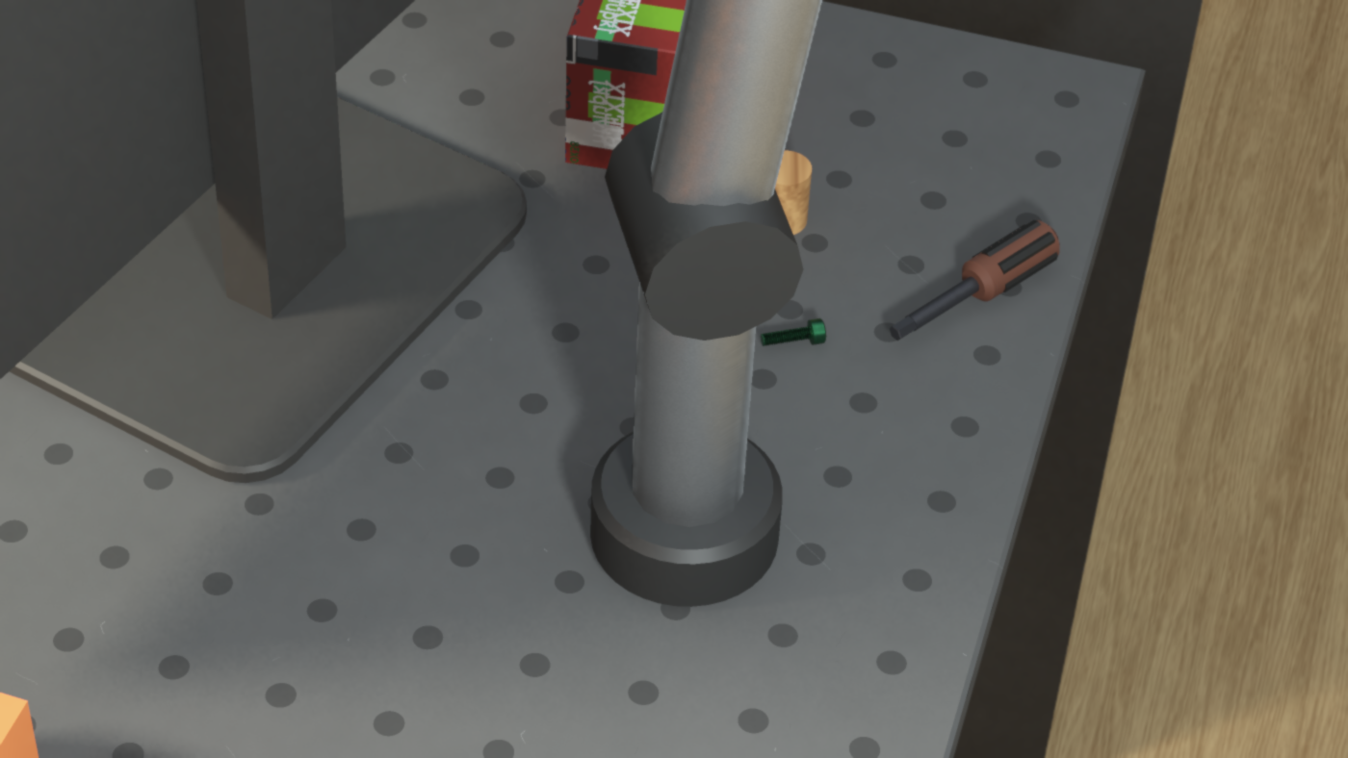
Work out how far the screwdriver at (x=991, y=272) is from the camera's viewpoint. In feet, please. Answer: 4.4 feet
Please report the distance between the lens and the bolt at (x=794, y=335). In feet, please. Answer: 4.4 feet
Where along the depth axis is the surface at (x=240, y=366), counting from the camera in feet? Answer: 4.3 feet
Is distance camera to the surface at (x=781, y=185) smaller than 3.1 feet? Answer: No
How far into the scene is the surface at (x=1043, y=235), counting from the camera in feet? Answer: 4.5 feet
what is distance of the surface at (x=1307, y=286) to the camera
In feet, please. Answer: 8.9 feet
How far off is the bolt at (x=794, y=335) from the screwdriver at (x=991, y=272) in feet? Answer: 0.3 feet
